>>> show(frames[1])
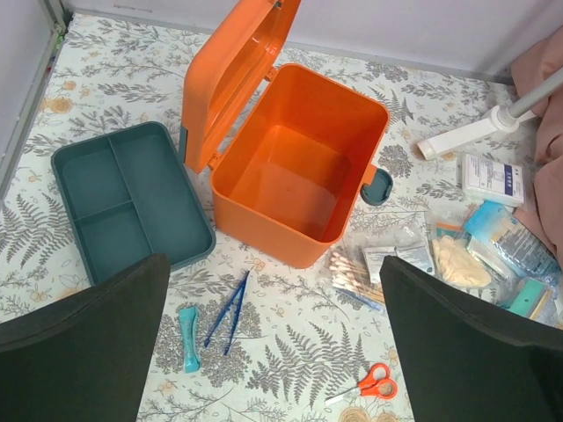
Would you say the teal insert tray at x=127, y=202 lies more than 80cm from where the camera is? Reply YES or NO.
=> NO.
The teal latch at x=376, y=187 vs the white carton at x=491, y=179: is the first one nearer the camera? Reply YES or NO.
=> YES.
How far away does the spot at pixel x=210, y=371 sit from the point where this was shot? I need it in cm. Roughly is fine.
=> 44cm.
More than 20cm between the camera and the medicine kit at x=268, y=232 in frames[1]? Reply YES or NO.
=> YES.
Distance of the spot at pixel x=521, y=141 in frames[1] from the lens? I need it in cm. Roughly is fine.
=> 67cm.
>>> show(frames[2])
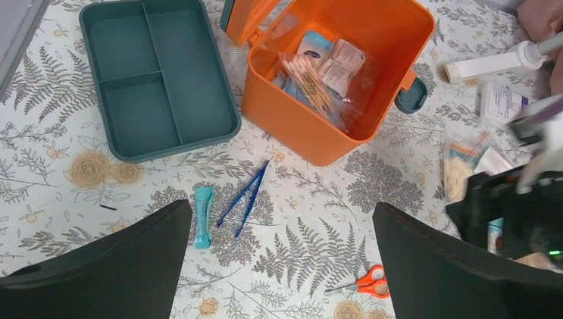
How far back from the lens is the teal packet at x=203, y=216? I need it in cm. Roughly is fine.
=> 40cm.
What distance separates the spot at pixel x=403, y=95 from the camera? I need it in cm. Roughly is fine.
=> 38cm.
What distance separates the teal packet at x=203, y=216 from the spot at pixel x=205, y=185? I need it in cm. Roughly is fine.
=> 4cm.
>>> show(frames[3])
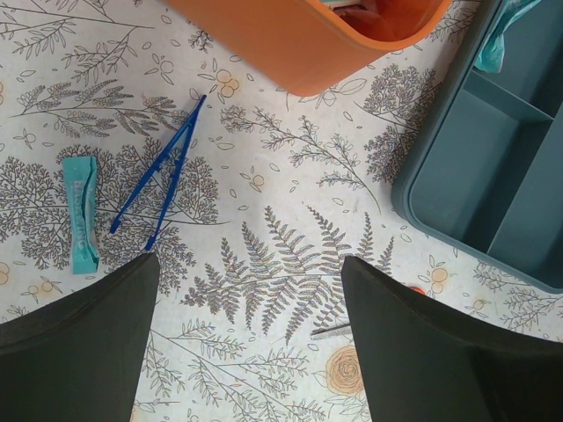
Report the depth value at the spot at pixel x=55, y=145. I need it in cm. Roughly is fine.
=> 23cm.
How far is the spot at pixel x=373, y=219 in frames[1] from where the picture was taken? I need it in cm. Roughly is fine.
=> 56cm.
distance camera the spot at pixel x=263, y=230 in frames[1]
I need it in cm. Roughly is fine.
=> 43cm.
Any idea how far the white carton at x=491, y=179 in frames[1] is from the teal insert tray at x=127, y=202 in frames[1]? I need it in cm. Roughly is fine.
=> 54cm.
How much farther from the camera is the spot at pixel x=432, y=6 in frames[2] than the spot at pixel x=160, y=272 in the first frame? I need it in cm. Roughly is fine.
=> 45cm.
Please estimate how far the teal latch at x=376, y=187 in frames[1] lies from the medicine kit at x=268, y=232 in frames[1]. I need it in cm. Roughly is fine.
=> 14cm.
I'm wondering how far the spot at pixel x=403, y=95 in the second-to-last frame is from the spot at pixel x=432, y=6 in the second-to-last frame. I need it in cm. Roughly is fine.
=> 32cm.
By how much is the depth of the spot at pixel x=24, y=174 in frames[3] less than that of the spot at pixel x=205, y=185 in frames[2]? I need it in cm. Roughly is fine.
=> 18cm.
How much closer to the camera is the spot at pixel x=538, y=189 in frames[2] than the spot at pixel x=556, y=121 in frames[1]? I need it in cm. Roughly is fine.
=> 34cm.
